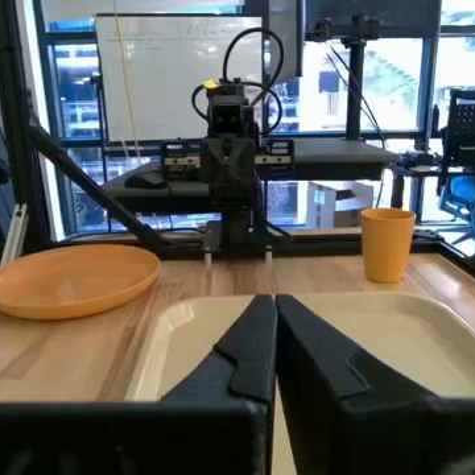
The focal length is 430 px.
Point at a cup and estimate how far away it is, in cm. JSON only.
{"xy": [385, 222], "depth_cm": 62.4}
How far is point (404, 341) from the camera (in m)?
0.485
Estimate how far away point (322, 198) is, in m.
3.251
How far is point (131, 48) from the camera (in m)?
3.115
